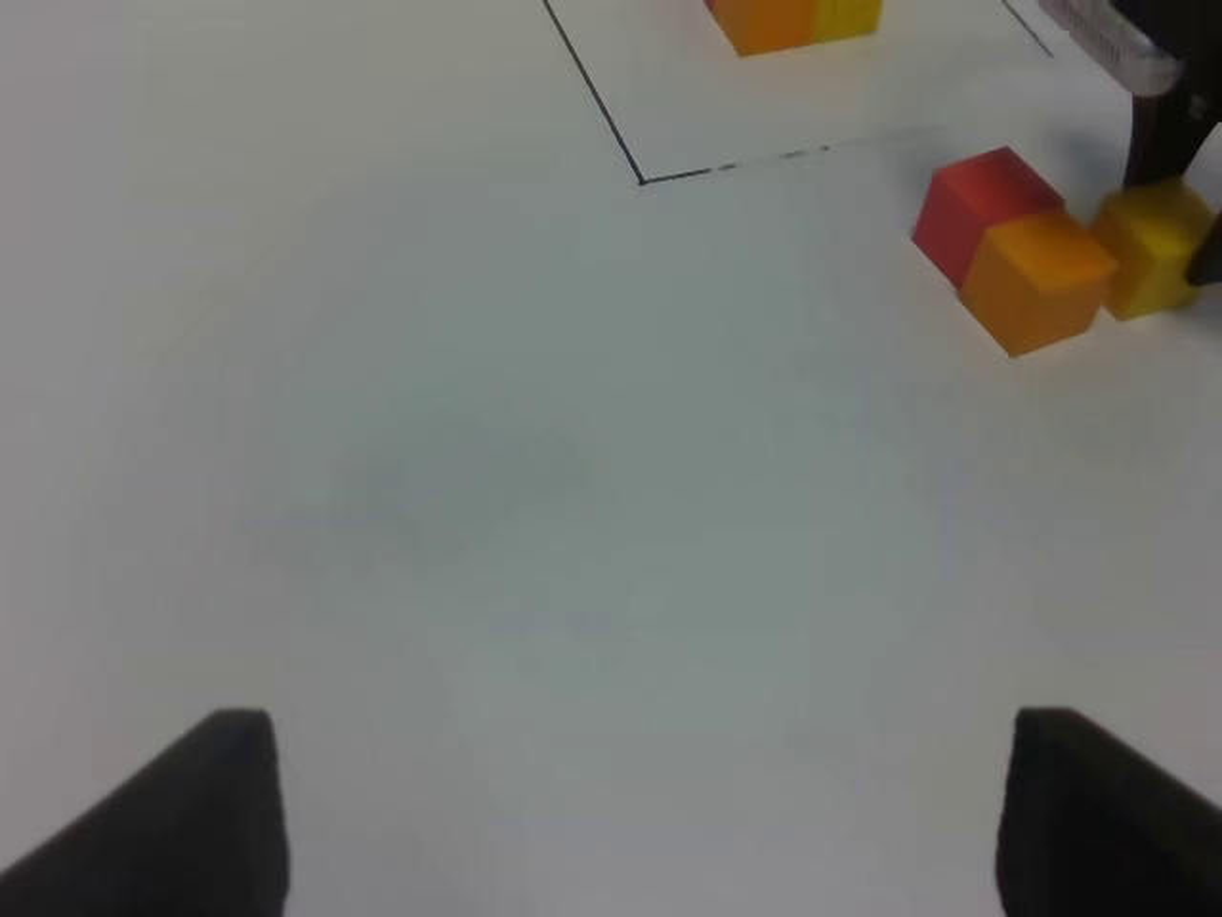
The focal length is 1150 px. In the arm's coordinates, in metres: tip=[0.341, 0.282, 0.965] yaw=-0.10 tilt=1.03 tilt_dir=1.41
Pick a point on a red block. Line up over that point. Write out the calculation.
Red block: at (980, 209)
Going straight down, the gripper lands: below the image
Gap right in the image ≈ 0.164 m
Gap up in the image ≈ 0.312 m
Image right, in the arm's axes = (cos(yaw), sin(yaw)) = (cos(-0.10), sin(-0.10)) = (0.995, -0.100)
Image up, in the arm's axes = (-sin(yaw), cos(yaw)) = (0.100, 0.995)
Move = gap right × image right + gap up × image up = 0.164 × (0.995, -0.100) + 0.312 × (0.100, 0.995) = (0.194, 0.294) m
Goal = tip + move = (0.341, 0.282) + (0.194, 0.294) = (0.535, 0.576) m
Length of the move = √(0.194² + 0.294²) = 0.352 m
Already lined up (within 0.02 m)? 0.352 ≥ 0.02, so no
